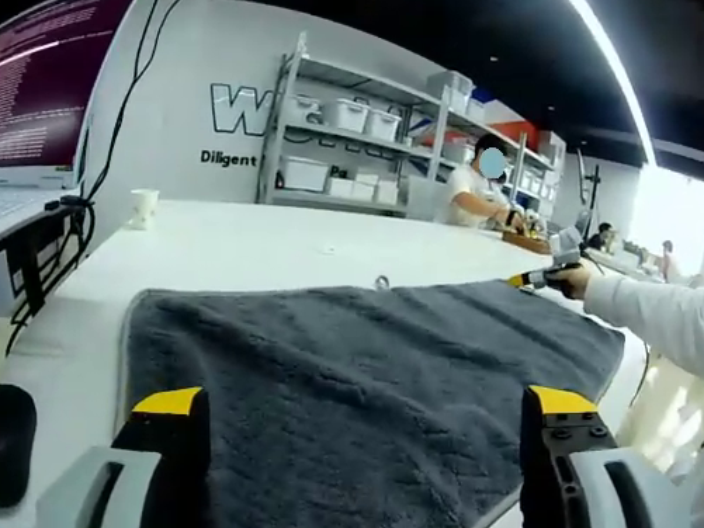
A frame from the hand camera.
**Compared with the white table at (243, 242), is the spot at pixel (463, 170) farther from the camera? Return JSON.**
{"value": true}

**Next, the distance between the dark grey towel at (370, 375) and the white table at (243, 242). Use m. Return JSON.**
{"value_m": 0.440}

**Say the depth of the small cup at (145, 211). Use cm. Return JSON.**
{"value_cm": 52.7}

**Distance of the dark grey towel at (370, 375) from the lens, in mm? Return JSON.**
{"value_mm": 240}

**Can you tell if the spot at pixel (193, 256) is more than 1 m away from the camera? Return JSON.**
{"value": false}

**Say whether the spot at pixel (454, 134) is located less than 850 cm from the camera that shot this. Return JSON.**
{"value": true}

